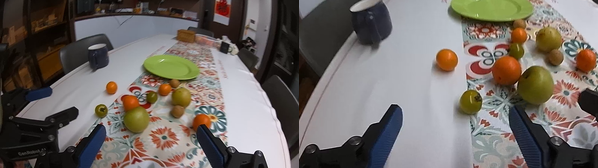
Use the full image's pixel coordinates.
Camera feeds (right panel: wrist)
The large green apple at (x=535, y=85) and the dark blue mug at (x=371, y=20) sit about 0.30 m from each other.
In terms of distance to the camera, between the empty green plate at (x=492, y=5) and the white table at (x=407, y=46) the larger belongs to the empty green plate.
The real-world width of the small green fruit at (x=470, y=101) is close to 0.03 m.
